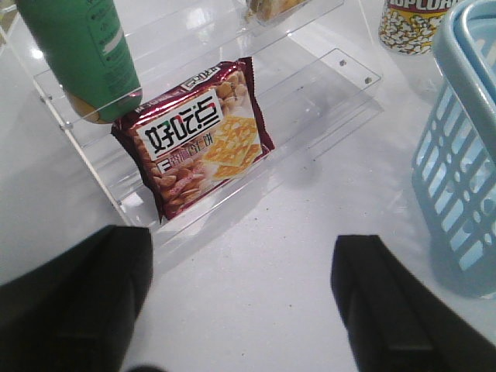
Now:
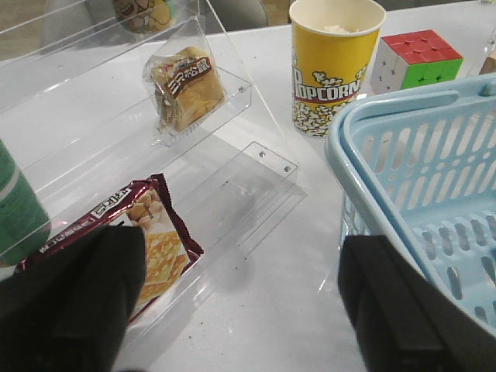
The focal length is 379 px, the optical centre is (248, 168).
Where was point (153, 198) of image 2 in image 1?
[239, 80]
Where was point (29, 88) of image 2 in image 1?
out of view
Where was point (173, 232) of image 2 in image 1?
[252, 119]
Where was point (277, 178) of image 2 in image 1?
[353, 90]
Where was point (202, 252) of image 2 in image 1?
[273, 147]
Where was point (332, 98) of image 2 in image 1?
[432, 7]
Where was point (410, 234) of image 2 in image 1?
out of view
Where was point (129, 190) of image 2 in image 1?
[218, 68]
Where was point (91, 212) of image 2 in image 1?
[181, 85]
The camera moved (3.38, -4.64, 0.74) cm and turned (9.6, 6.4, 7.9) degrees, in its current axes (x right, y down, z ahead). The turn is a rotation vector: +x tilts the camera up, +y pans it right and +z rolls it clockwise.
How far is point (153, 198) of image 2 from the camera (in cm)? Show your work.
Same point in image 1: (239, 80)
Lens distortion: small
Without the rotation = (239, 80) rotated by (-9.6, -6.4, -7.9) degrees = (190, 149)
Disparity in y = 149 − 198 = -49 px
Pixels from centre = 149 − 168 = -19 px
Depth = (focal length × move down − pixels from centre × move ahead) ÷ disparity = (379 × (-4.64) − (-19) × 0.74) ÷ (-49) = (-1758.56 − (-14.06)) ÷ (-49) = -1744.5 ÷ (-49) = 35.6 cm
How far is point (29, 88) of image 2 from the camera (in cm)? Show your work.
Same point in image 1: out of view, so can't triangulate
Estimated depth ≈ 34.3 cm
